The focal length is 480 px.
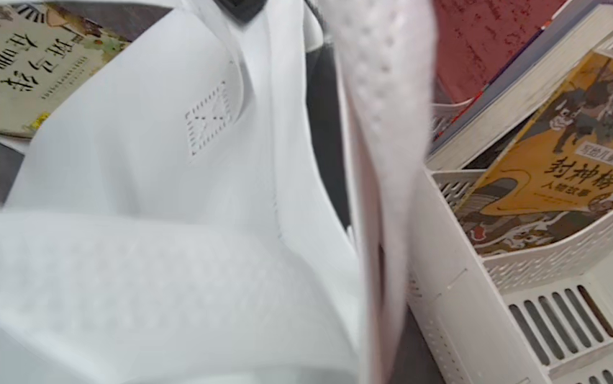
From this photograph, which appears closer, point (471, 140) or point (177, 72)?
point (177, 72)

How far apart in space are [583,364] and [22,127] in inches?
20.38

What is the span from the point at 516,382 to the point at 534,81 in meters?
0.22

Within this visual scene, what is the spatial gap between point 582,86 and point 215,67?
241 mm

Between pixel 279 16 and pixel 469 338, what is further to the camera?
pixel 469 338

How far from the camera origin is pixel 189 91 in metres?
0.23

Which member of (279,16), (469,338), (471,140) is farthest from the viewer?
(471,140)

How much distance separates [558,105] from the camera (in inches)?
12.49

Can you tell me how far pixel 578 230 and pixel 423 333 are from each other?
17.8 centimetres

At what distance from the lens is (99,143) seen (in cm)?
25.9

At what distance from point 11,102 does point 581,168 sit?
0.45 m

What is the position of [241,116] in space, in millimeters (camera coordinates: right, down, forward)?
(-25, -29, 196)

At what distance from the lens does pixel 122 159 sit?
0.804ft

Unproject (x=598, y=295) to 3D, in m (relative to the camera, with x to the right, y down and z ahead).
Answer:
(0.322, 0.105, 0.514)

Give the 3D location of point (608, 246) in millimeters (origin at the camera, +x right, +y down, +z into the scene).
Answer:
(307, 51, 474)

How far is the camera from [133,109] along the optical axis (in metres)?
0.26

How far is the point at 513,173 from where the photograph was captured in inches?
14.44

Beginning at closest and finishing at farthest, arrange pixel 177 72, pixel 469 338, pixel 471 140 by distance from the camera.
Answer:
pixel 177 72 < pixel 469 338 < pixel 471 140

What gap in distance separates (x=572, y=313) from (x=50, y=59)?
549mm

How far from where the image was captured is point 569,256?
17.51 inches

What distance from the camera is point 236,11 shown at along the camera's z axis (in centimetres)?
19.2

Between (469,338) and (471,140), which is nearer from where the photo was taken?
(469,338)

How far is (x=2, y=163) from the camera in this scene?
36.1 cm
